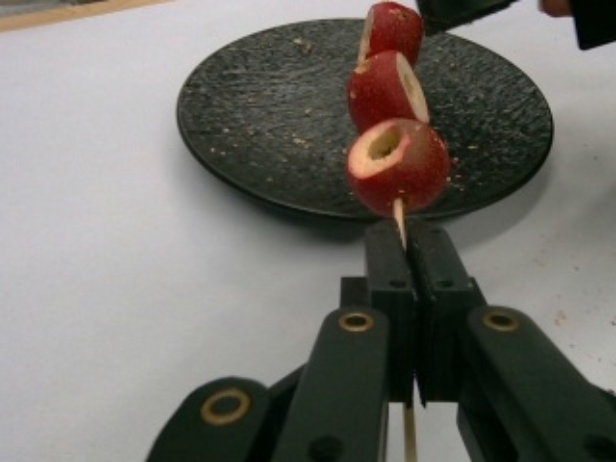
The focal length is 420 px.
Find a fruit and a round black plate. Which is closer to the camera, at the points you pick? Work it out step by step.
Fruit: at (399, 160), depth ~ 10.9 cm
Round black plate: at (262, 116), depth ~ 23.6 cm
Compare the depths: 10.9 < 23.6
Answer: fruit
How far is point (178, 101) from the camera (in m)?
0.220
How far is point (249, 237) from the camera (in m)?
0.191
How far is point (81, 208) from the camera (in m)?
0.198
